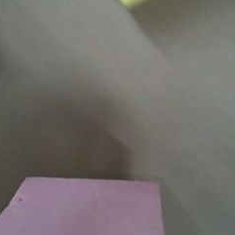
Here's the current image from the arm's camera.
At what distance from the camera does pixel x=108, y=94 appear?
About 7.2 inches.
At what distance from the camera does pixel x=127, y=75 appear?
About 7.1 inches.
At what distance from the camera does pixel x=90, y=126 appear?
About 7.4 inches.
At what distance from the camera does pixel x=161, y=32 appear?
About 6.9 inches.
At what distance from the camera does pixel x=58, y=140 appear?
About 7.5 inches.
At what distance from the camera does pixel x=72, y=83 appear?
About 7.2 inches.
